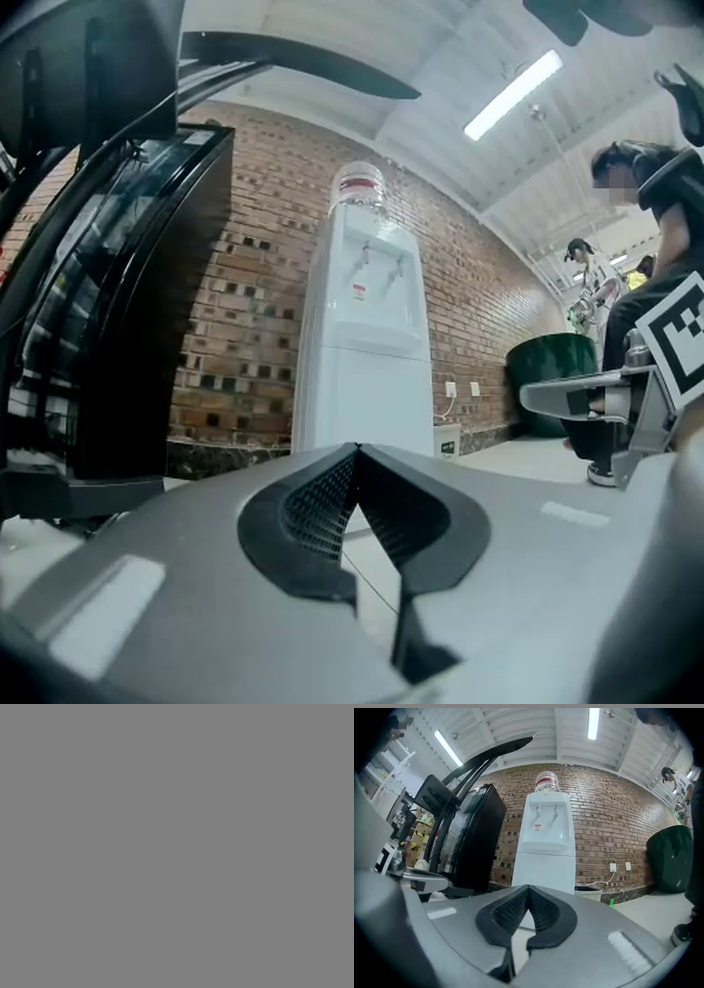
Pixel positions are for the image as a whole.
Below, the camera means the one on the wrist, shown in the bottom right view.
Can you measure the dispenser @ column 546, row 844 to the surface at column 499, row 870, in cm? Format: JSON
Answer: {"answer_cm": 63.1}
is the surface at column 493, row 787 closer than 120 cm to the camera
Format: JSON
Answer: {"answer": true}
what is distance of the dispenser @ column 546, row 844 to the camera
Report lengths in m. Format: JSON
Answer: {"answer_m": 0.379}
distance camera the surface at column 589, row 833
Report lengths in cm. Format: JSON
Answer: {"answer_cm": 74.8}
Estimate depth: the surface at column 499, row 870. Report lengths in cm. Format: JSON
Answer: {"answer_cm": 80.3}
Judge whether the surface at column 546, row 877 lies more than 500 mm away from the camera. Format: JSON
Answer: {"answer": false}
